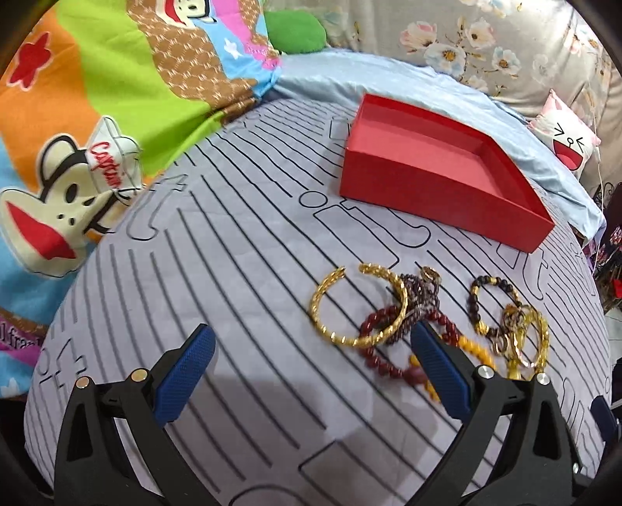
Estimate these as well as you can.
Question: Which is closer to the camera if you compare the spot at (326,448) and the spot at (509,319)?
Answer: the spot at (326,448)

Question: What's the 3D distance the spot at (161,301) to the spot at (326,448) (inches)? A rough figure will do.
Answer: 6 inches

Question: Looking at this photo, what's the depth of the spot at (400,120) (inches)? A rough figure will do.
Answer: 13 inches

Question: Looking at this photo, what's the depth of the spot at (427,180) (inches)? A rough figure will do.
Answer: 7 inches

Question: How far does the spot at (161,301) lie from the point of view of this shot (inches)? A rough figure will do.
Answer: 6 inches

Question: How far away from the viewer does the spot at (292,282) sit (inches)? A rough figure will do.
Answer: 6 inches

